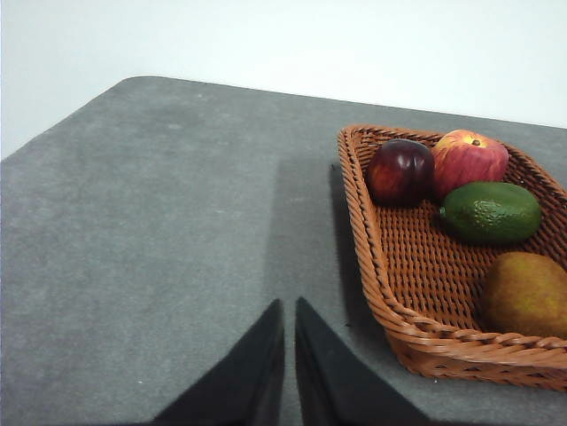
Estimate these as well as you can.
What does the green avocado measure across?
Around 53 millimetres, I'd say.
